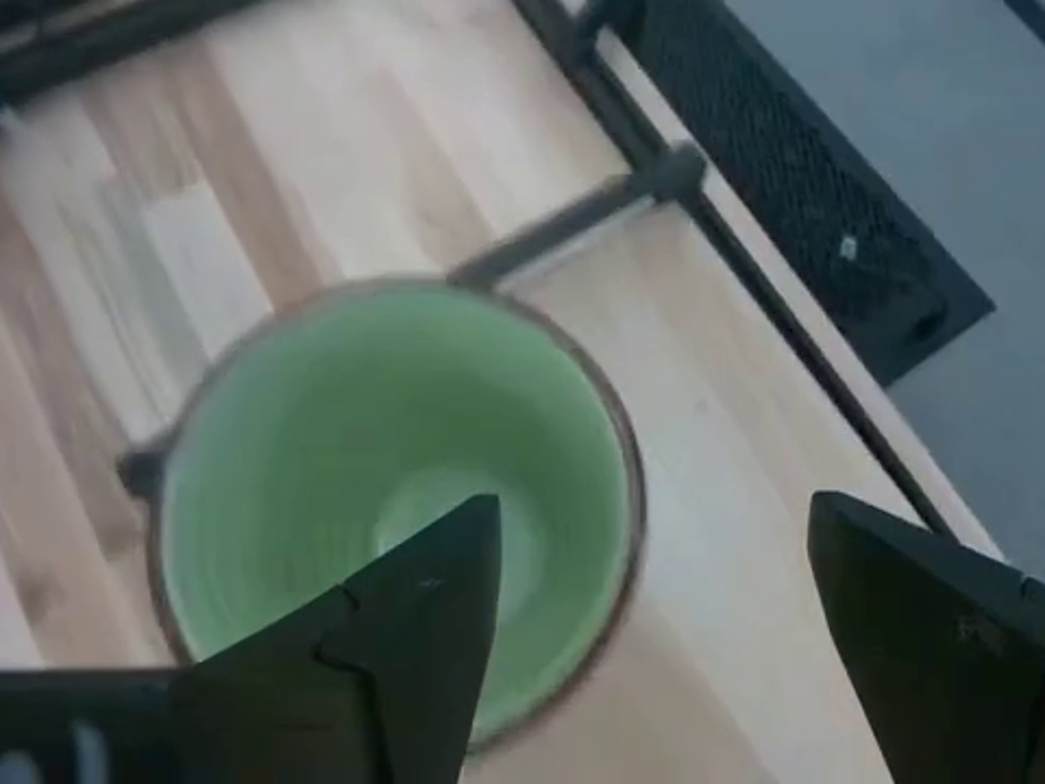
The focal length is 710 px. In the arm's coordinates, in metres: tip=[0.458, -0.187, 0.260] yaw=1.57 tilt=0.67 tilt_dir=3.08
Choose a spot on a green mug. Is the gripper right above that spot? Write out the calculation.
Green mug: at (408, 395)
Where the gripper would land: (639, 534)
Offset right in the image ≈ -0.048 m
Offset up in the image ≈ 0.031 m
Image right, in the arm's axes = (cos(yaw), sin(yaw)) = (cos(1.57), sin(1.57)) = (0.001, 1.000)
Image up, in the arm's axes = (-sin(yaw), cos(yaw)) = (-1.000, 0.001)
Move = offset right × image right + offset up × image up = -0.048 × (0.001, 1.000) + 0.031 × (-1.000, 0.001) = (-0.031, -0.048) m
Target = tip + move = (0.458, -0.187) + (-0.031, -0.048) = (0.427, -0.235) m
Distance to move = √((-0.031)² + (-0.048)²) = 0.057 m
Lined up (within 0.02 m)? 0.057 ≥ 0.02, so no
